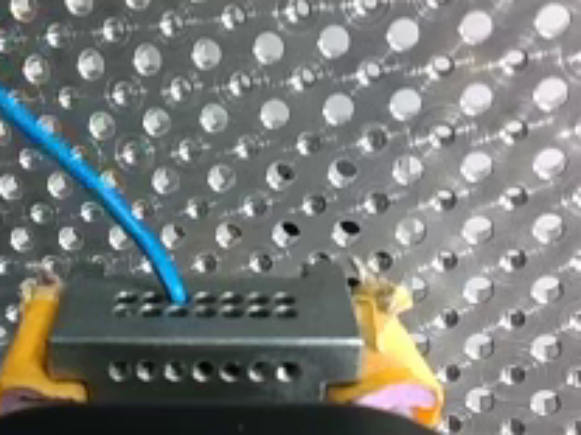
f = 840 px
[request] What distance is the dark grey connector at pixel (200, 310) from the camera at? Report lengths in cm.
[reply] 12.4 centimetres from the camera.
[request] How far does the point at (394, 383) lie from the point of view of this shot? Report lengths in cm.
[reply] Depth: 12.5 centimetres.
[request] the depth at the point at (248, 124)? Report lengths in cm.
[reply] Roughly 26.9 centimetres.
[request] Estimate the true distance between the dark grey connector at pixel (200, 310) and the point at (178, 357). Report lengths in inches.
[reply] It's about 0.3 inches.
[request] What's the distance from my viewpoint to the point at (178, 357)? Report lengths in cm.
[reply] The camera is 11.8 centimetres from the point at (178, 357).
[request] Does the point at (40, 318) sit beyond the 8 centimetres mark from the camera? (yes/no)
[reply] Yes.
